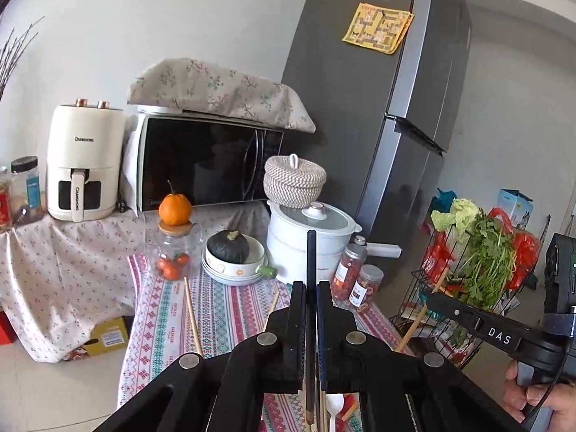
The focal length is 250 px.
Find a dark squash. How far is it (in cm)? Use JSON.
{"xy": [227, 245], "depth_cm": 56.9}
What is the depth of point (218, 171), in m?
0.683
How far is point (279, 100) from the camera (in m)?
0.692
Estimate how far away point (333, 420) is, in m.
0.307
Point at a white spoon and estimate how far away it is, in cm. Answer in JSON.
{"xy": [334, 399], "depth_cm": 34.9}
